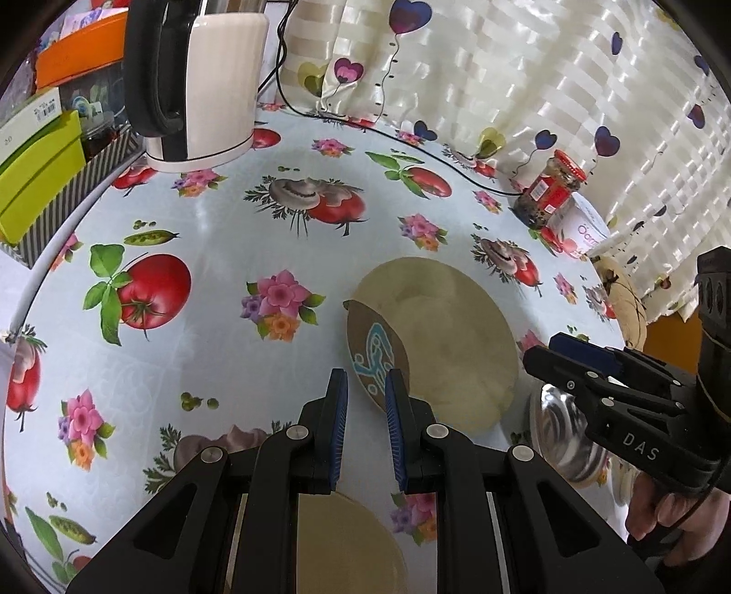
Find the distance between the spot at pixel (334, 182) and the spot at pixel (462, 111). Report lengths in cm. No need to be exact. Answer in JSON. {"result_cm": 28}
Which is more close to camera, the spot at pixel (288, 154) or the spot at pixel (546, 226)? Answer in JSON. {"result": "spot at pixel (288, 154)"}
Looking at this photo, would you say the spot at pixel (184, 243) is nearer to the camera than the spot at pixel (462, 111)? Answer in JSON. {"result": true}
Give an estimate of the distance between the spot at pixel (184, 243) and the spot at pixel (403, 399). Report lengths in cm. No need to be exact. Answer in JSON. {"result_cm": 21}
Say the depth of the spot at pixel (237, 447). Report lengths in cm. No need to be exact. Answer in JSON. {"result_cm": 14}
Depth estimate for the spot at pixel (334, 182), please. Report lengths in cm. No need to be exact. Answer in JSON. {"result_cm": 29}
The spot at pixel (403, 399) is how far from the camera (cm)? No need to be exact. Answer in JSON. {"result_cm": 10}
